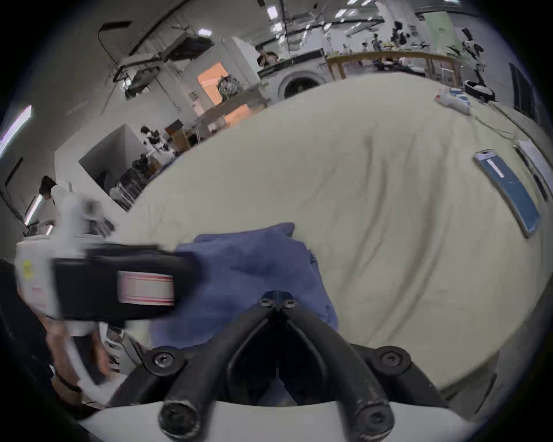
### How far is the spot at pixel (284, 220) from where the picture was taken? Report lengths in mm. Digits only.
211

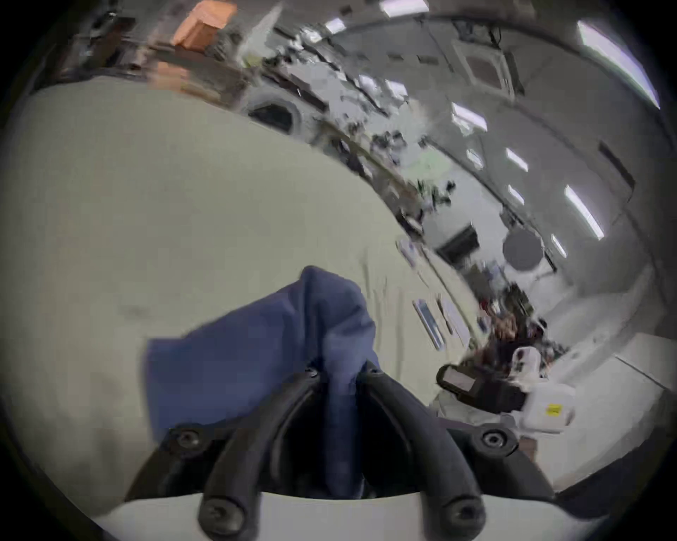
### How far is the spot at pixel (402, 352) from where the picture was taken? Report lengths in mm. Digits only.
348

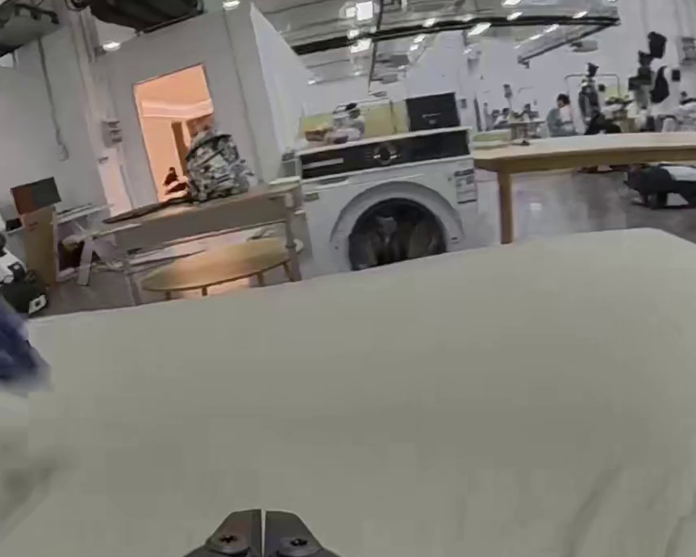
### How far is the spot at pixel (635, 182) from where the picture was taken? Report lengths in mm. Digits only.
3675

